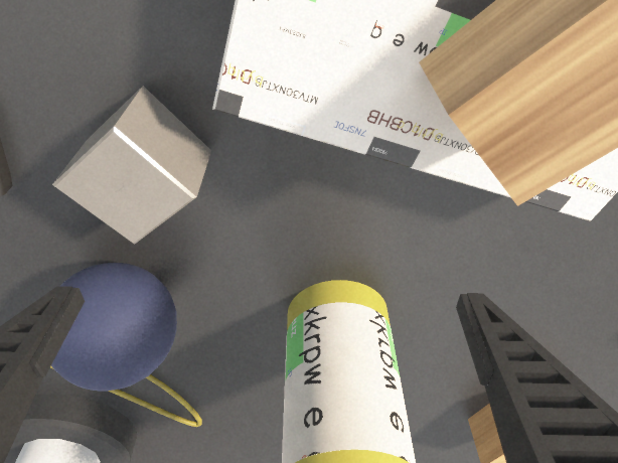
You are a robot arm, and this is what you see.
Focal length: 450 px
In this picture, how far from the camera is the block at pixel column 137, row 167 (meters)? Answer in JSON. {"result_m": 0.147}
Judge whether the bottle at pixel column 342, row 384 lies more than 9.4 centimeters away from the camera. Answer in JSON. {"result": true}
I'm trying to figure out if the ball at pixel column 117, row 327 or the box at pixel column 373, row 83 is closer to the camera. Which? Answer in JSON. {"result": "box"}
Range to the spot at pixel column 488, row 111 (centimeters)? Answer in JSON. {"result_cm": 10.1}
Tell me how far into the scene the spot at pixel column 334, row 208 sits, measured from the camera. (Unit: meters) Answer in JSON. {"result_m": 0.201}
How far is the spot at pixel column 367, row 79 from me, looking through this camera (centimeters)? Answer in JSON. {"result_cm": 13.0}
